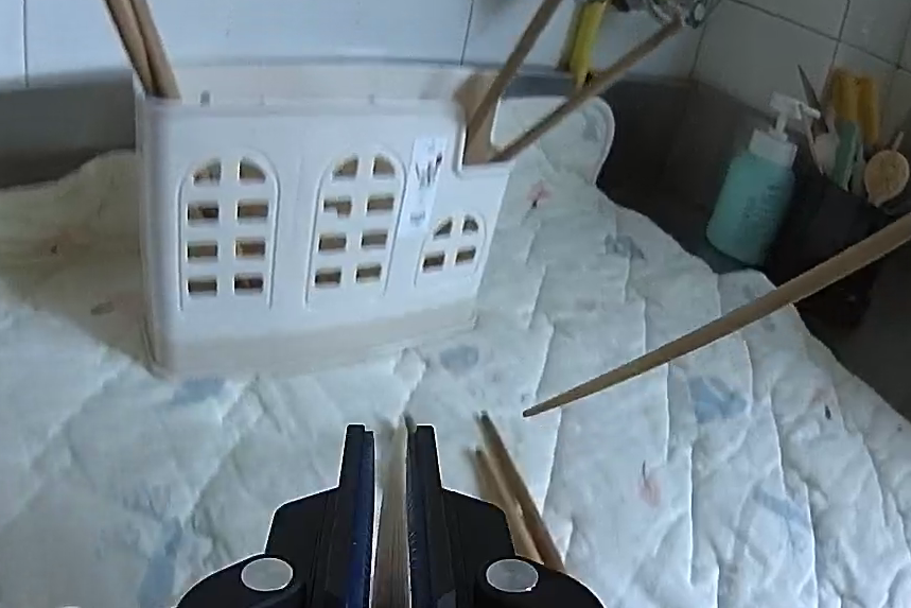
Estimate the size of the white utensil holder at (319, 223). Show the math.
Real span ≈ 15.7 cm
Opposite edges: (321, 66), (327, 365)
Span in the image = √((327 - 321)² + (365 - 66)²) = 299 px
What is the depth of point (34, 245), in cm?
36.2
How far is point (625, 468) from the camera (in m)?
0.304
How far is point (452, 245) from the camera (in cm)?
34.7
